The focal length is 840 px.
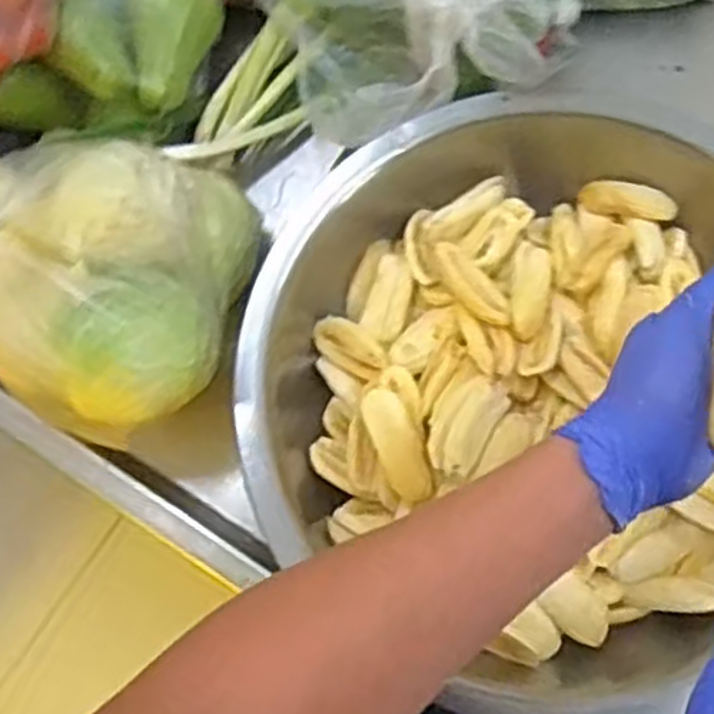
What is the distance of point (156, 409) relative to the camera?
2.019 feet

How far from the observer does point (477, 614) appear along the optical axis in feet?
1.303

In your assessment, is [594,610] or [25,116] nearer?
[594,610]

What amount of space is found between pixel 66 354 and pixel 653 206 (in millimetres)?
458

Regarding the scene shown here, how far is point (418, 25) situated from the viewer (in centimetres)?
64.7

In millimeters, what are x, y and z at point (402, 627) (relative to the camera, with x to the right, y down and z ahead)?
(22, 118, 384)

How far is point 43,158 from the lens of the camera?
0.658m

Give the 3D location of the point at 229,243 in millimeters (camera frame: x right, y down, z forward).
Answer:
(-99, -92, 676)

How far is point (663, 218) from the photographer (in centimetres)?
66.1

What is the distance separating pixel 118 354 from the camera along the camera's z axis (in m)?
0.587

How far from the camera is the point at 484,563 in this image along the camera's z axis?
0.392m

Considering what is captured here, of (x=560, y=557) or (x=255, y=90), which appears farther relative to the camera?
(x=255, y=90)

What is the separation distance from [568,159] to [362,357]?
0.831ft

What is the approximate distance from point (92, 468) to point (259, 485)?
0.596ft

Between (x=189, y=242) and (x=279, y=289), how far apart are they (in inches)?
3.23

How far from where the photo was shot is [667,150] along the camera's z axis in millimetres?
666

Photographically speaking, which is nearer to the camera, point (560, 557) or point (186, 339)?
point (560, 557)

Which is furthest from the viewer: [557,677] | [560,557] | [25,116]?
[25,116]

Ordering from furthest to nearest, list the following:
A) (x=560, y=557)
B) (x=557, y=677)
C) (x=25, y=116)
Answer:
(x=25, y=116), (x=557, y=677), (x=560, y=557)

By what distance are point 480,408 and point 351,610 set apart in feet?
0.780

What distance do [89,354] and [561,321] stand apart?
1.124 ft

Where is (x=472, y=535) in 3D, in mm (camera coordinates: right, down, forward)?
(56, 83, 401)

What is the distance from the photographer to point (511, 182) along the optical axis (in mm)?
729
